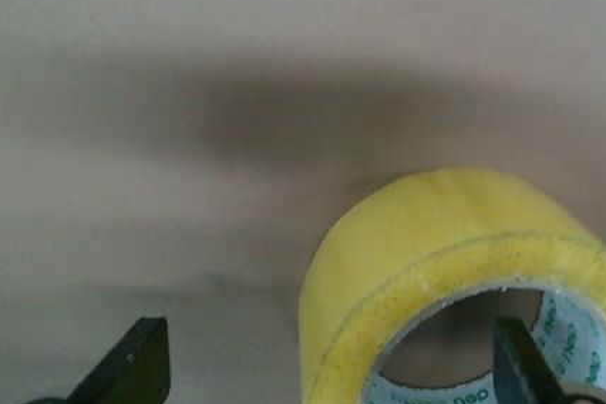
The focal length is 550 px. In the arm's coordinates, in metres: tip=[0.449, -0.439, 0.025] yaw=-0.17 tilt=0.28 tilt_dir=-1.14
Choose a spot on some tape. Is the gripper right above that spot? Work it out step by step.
Tape: at (455, 272)
Spot straight below the gripper: (332, 329)
Gap right in the picture ~ 0.029 m
Gap up in the picture ~ 0.032 m
Picture right, in the arm's axes = (cos(yaw), sin(yaw)) = (cos(-0.17), sin(-0.17)) = (0.986, -0.169)
Picture up, in the arm's axes = (-sin(yaw), cos(yaw)) = (0.169, 0.986)
Move = gap right * picture right + gap up * picture up = 0.029 * (0.986, -0.169) + 0.032 * (0.169, 0.986) = (0.034, 0.027) m
New position = tip + move = (0.449, -0.439) + (0.034, 0.027) = (0.483, -0.412) m
Distance to move = sqrt(0.034**2 + 0.027**2) = 0.043 m
Lined up (within 0.02 m)? 0.043 >= 0.02, so no
